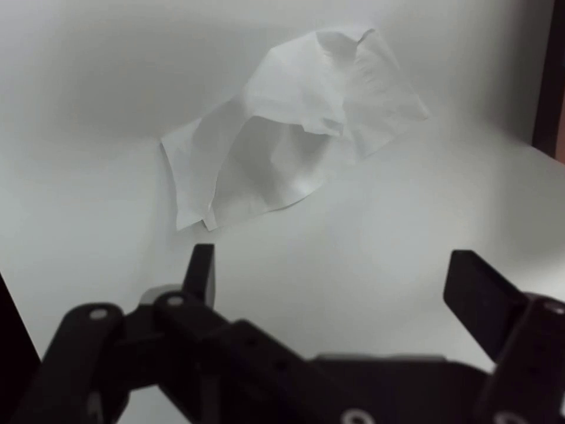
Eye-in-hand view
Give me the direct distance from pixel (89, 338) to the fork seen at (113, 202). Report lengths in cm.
I don't see a fork.

